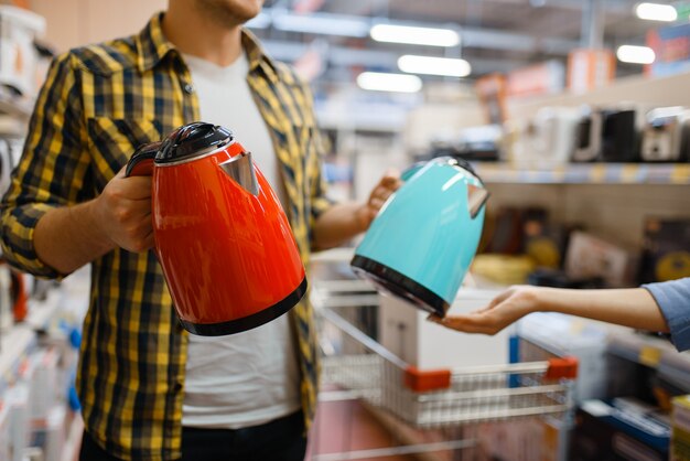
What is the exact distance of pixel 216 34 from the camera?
108cm

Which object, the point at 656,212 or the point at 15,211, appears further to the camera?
the point at 656,212

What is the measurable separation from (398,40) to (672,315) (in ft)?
23.6

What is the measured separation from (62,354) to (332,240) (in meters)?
1.18

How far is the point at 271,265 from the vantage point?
765 mm

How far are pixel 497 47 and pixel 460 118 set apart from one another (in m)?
8.61

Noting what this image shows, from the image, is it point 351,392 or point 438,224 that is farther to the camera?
point 351,392

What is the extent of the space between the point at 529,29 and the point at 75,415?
1092cm

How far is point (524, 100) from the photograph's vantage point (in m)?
3.54

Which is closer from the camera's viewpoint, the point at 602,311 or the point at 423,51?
the point at 602,311

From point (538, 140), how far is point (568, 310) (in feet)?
5.50

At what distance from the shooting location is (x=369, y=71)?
9.74m

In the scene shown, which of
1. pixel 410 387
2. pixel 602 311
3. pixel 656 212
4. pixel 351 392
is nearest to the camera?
pixel 602 311

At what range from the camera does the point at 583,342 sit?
1972mm

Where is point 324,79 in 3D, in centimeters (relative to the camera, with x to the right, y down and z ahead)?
(-41, -304, 1185)

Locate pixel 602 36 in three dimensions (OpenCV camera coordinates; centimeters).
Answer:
(504, -379, 1148)

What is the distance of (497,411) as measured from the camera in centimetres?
148

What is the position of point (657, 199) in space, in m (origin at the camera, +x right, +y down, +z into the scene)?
(1.31, -0.13, 2.45)

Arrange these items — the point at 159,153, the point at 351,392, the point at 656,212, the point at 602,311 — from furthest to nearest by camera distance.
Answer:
1. the point at 656,212
2. the point at 351,392
3. the point at 602,311
4. the point at 159,153

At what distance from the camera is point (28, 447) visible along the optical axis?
1465 mm

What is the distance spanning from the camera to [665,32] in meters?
2.24

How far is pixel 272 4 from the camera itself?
28.5 feet

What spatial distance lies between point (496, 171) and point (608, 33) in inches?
413
